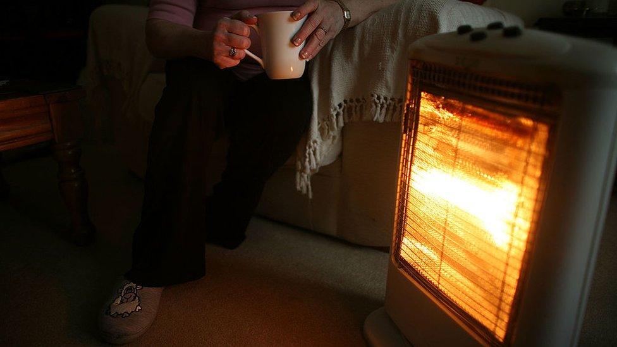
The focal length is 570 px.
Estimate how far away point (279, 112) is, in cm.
114.1
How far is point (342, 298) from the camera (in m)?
1.168
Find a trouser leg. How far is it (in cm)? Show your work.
Position in the image: (179, 175)
Opposite edges: (158, 285), (198, 61)
Size in the image = √((198 - 158)² + (285 - 61)²) = 228 px
Actual size ≈ 42.8 cm
Depth = focal length × actual size / size in the image = 570 × 42.8 / 228 = 107.0 cm
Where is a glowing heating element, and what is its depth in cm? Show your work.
Position in the image: (471, 205)
Opposite edges: (470, 105), (473, 323)
Size in the image = √((473 - 470)² + (323 - 105)²) = 218 px
Actual size ≈ 30.7 cm
Depth = focal length × actual size / size in the image = 570 × 30.7 / 218 = 80.3 cm
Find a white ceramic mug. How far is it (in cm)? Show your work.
Position in the image: (279, 45)
Opposite edges: (272, 12), (286, 78)
Size in the image = √((286 - 272)² + (78 - 12)²) = 67 px
Actual size ≈ 11.2 cm
Depth = focal length × actual size / size in the image = 570 × 11.2 / 67 = 95.3 cm
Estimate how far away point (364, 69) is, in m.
1.120
